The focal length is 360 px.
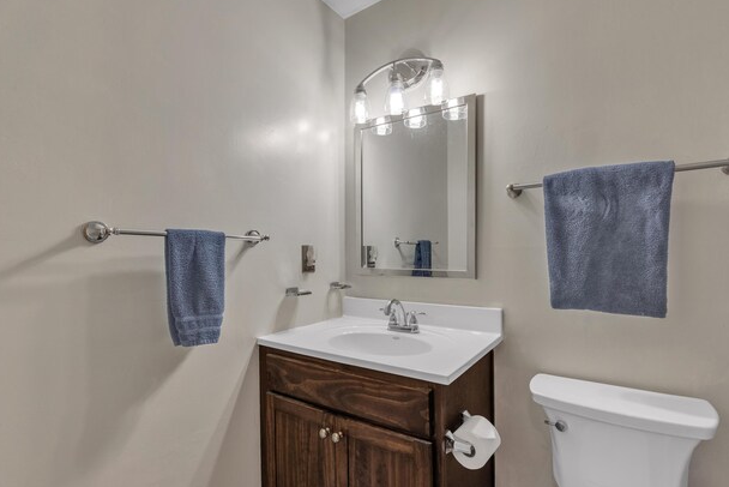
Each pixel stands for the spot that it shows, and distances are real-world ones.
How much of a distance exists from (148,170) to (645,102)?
63.1 inches

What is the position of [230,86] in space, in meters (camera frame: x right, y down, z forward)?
(-0.49, -0.58, 1.36)

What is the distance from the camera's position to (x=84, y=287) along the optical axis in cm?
100

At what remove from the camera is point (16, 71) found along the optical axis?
0.90 m

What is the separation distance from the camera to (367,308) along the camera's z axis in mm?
1779

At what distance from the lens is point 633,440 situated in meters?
1.00

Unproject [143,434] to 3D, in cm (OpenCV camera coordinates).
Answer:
(-67, 58, 111)

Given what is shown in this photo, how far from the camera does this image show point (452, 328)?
1.52 meters

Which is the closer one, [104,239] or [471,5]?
[104,239]

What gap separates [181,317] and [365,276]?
902mm

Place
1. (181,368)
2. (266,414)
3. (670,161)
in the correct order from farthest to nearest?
(266,414) > (181,368) > (670,161)

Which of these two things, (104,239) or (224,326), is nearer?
(104,239)

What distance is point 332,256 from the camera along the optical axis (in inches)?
71.4

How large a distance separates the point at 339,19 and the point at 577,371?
6.31ft

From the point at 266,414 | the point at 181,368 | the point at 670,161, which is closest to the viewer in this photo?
the point at 670,161

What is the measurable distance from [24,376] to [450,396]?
3.64ft

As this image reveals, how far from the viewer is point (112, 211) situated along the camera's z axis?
3.48 ft

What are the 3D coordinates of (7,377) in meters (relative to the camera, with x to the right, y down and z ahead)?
(-0.85, 0.32, 0.88)

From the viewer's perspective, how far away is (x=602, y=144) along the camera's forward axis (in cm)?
124

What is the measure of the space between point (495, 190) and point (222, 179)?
1.05m

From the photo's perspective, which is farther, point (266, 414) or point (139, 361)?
point (266, 414)

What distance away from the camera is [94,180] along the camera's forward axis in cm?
102

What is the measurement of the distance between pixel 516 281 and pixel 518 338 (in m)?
0.22
